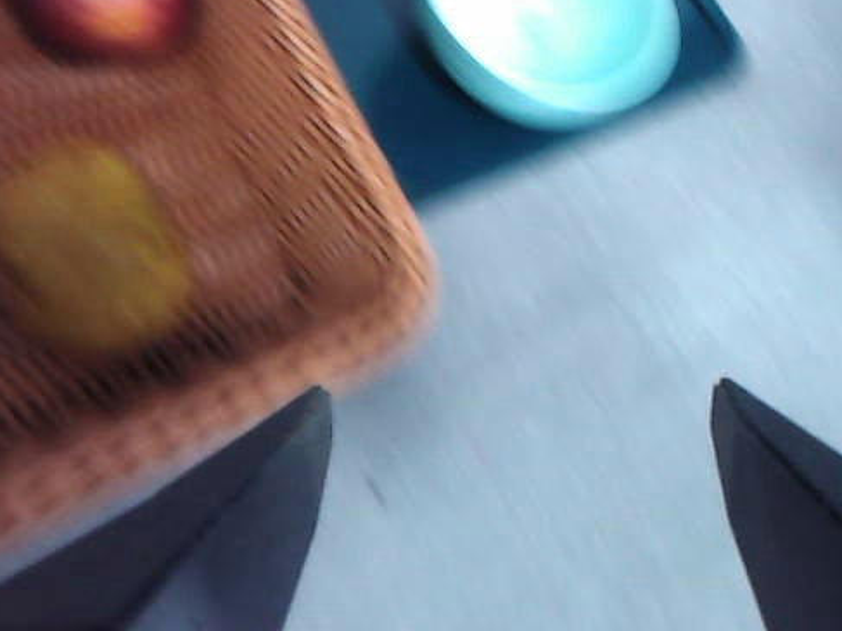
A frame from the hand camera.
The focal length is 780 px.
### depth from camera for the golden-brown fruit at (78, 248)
24.4 centimetres

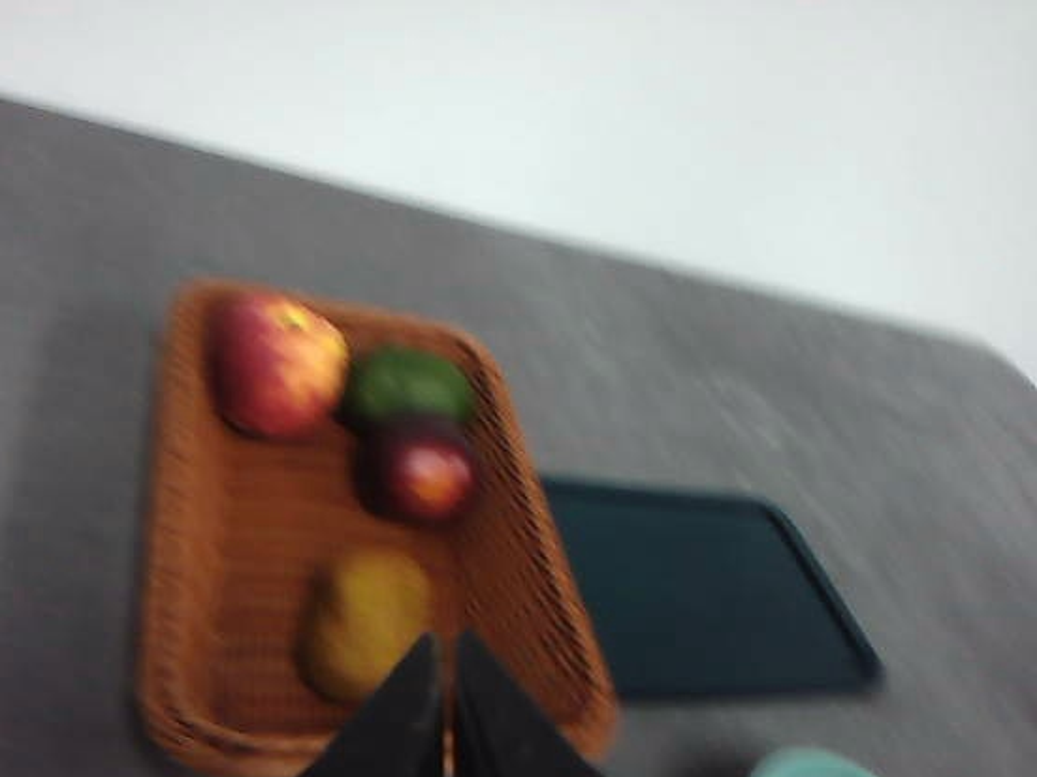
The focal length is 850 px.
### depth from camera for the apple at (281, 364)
43.7 centimetres

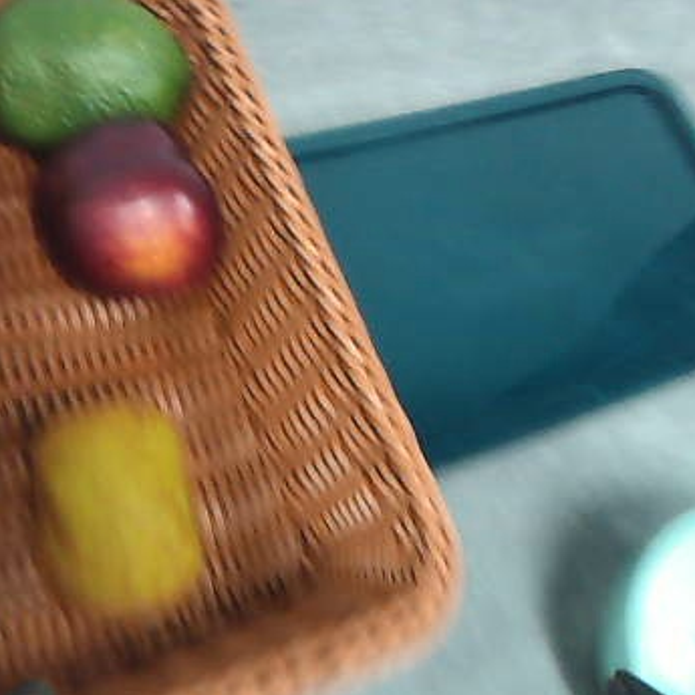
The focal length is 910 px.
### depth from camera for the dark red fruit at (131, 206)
31.0 centimetres

